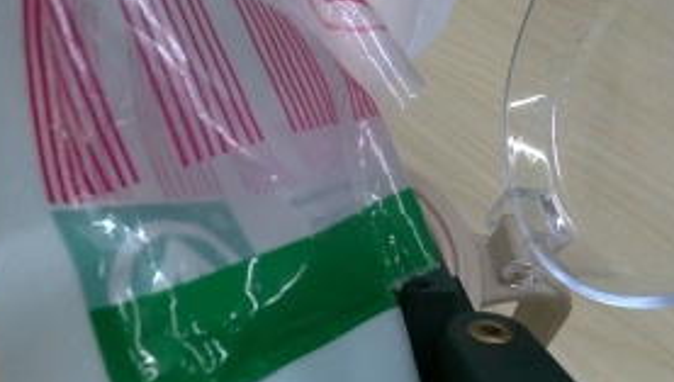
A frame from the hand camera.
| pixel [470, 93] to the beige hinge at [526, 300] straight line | 22.0 cm. |
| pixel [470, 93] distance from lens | 33.3 cm. |
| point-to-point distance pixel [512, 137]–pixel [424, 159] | 16.2 cm. |
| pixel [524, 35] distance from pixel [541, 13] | 0.6 cm. |
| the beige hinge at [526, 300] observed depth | 13.4 cm. |
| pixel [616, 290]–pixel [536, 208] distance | 3.0 cm. |
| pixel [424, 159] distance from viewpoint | 29.0 cm. |
